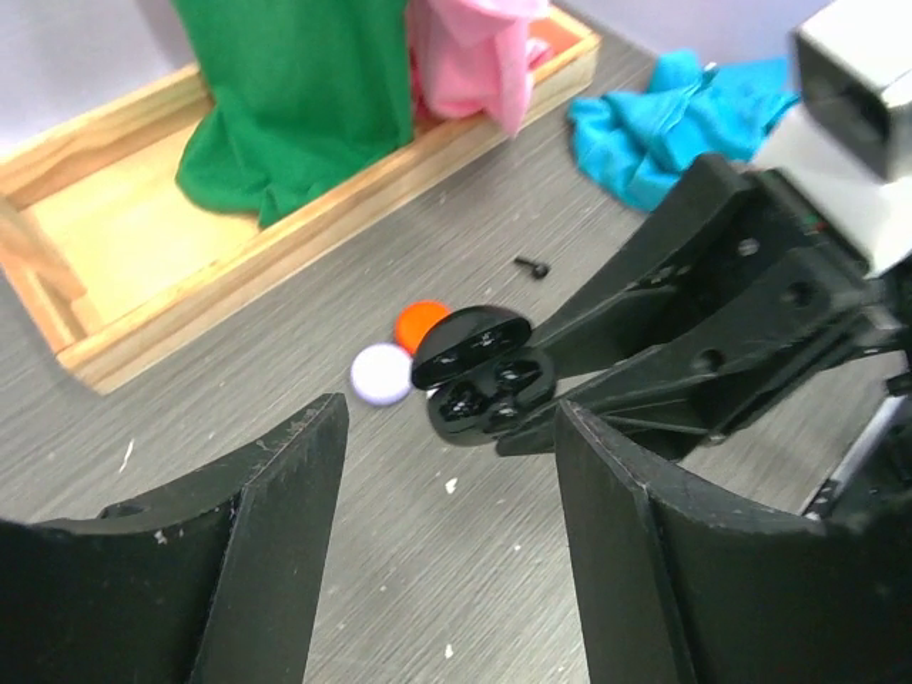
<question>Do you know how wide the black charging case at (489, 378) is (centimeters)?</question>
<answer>It's about 4 centimeters across.</answer>
